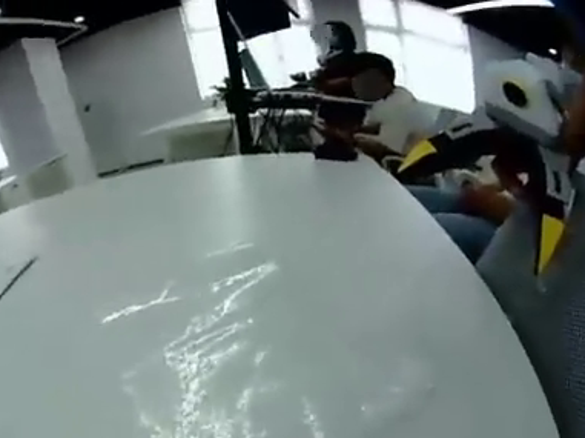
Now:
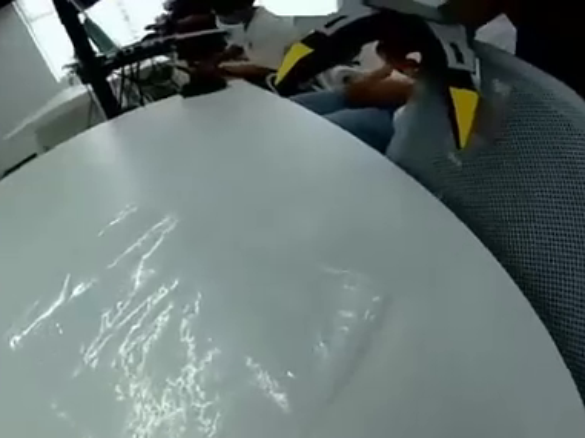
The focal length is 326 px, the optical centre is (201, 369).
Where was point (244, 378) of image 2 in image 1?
[293, 412]
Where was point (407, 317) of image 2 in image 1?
[444, 407]
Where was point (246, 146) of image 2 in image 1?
[356, 222]
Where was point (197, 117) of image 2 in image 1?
[321, 180]
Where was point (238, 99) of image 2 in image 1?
[362, 174]
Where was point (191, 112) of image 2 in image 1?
[317, 174]
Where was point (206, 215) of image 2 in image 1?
[304, 271]
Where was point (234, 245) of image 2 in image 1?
[320, 304]
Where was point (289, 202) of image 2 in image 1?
[377, 282]
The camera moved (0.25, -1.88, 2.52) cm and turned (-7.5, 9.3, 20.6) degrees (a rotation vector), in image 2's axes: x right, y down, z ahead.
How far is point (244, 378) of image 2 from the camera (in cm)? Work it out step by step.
Match in image 1: (293, 412)
Lens distortion: small
Without the rotation = (293, 412) rotated by (7.5, -9.3, -20.6) degrees = (240, 345)
Shift in y = 345 - 378 = -33 px
Pixels from centre = 345 - 369 = -24 px
Depth = (focal length * move down - pixels from centre * move ahead) / shift = (326 * (-1.88) - (-24) * 2.52) / (-33) = (-612.88 - (-60.48)) / (-33) = -552.4 / (-33) = 16.7 cm
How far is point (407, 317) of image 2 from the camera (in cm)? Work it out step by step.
Match in image 1: (444, 407)
Lens distortion: too large to triangulate
Depth ~ 15.6 cm
